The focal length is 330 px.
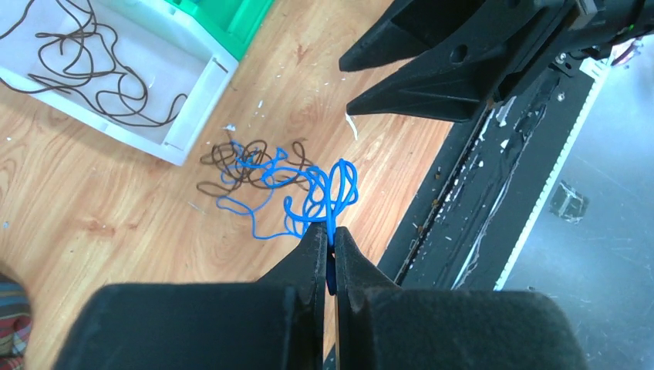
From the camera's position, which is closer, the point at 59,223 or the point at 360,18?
the point at 59,223

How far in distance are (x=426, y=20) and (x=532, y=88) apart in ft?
1.08

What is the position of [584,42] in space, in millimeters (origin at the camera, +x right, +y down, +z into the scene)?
(125, -72, 163)

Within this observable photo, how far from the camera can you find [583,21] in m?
0.13

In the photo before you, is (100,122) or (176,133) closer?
(100,122)

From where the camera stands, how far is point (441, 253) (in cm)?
41.6

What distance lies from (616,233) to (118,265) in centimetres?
64.0

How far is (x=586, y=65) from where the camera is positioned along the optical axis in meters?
0.46

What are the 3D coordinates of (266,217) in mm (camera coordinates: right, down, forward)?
(-74, 33, 372)

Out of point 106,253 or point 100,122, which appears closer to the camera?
point 100,122

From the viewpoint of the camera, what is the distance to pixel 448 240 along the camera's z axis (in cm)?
41.8

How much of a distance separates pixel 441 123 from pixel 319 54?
6.73 inches

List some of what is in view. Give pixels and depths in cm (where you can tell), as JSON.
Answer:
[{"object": "brown cable", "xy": [223, 159]}, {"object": "blue cable", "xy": [308, 181]}, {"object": "white bin", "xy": [197, 107], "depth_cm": 31.9}]

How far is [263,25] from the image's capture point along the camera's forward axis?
369mm

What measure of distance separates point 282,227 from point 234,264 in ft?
0.21

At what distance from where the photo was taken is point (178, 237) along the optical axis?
1.157ft

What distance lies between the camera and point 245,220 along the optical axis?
0.37 m

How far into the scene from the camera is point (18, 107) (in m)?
0.32
